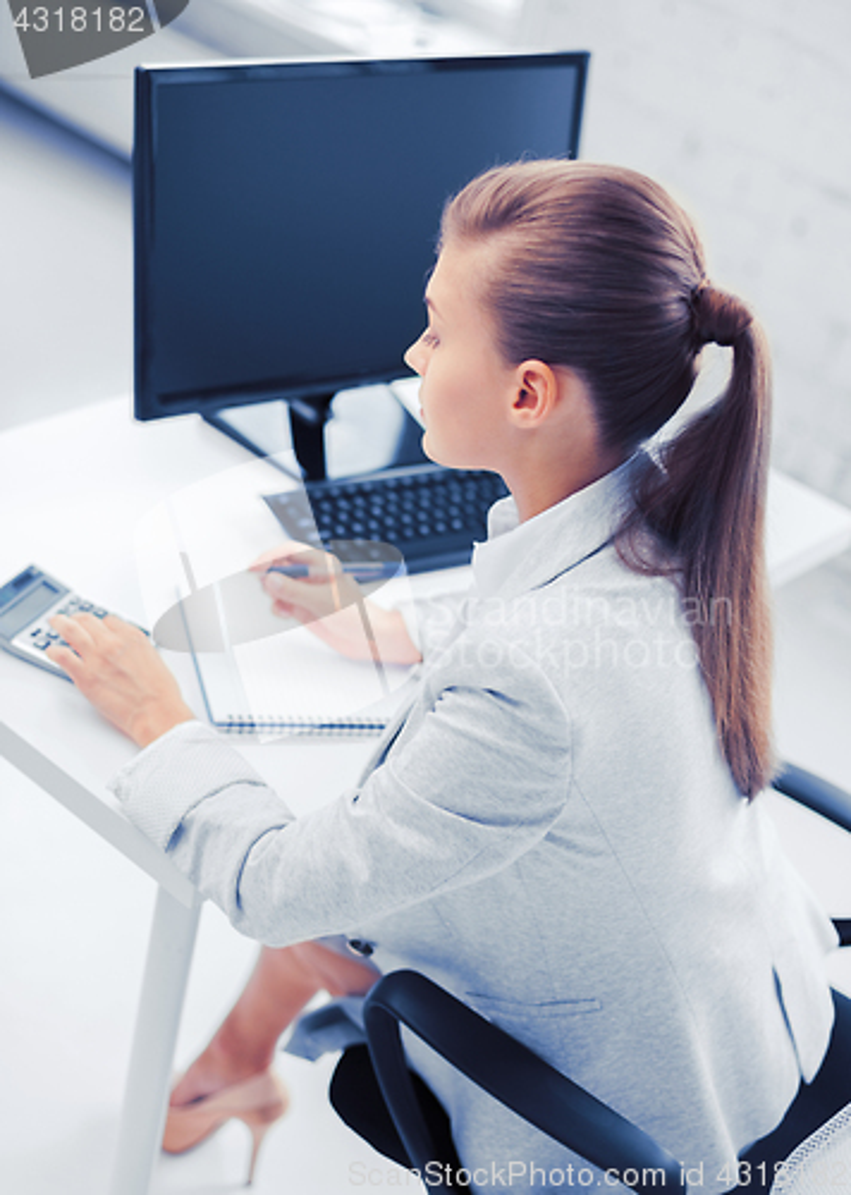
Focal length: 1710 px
Please tell me the depth of the spiral notebook as seen from the camera. Reply in plain English.
About 1.27 meters.

need distance the spiral notebook at column 297, row 687 to the computer monitor at column 311, row 221
Reply in plain English.
Straight line: 0.40 meters.

Depth of the pen from the viewer? Reply in plain English.
1.38 meters or so.

